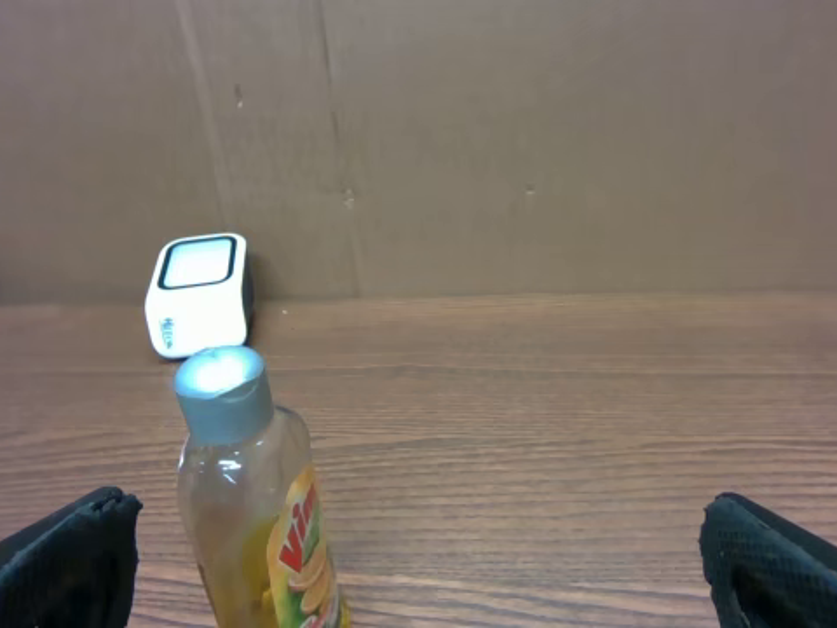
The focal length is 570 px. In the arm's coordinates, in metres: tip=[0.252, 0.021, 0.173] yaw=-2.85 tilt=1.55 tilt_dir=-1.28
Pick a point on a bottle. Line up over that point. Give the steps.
Bottle: at (250, 505)
Where the gripper would land: below the picture
Error right in the picture ≈ -0.070 m
Error up in the picture ≈ 0.082 m
Picture right, in the arm's axes = (cos(yaw), sin(yaw)) = (cos(-2.85), sin(-2.85)) = (-0.958, -0.287)
Picture up, in the arm's axes = (-sin(yaw), cos(yaw)) = (0.287, -0.958)
Move = error right × picture right + error up × picture up = -0.070 × (-0.958, -0.287) + 0.082 × (0.287, -0.958) = (0.091, -0.058) m
Target = tip + move = (0.252, 0.021) + (0.091, -0.058) = (0.343, -0.037) m
Length of the move = √(0.091² + (-0.058)²) = 0.108 m
Lined up before the move (within 0.02 m)? 0.108 ≥ 0.02, so no
